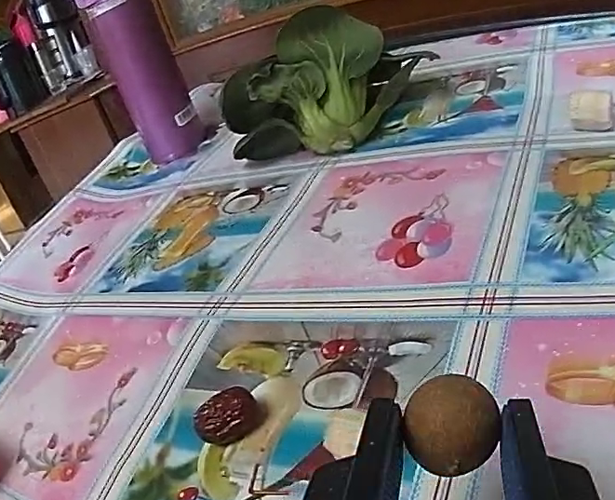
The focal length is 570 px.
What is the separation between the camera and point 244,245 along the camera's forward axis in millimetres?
356

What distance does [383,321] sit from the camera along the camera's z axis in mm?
248

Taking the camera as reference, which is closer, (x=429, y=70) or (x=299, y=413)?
(x=299, y=413)

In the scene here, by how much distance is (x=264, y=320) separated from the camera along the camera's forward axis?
0.283 m

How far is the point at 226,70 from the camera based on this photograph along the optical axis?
4.762 feet

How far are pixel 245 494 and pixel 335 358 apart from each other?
71 mm

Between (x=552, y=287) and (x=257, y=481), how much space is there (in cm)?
14.4

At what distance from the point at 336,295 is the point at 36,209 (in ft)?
7.093

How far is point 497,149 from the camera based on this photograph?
0.340 meters

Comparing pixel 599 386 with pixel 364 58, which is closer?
pixel 599 386

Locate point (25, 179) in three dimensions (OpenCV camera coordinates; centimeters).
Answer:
(-114.0, -27.7, 207.9)

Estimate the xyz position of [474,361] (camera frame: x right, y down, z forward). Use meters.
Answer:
(0.063, 0.043, 0.209)

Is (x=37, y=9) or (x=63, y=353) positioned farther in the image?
(x=37, y=9)

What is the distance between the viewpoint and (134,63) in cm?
51.4

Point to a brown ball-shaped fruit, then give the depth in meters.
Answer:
[451,435], 0.112 meters

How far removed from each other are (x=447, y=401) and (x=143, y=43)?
1.614 feet

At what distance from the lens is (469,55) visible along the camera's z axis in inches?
18.61

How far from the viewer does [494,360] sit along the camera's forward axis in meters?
0.206
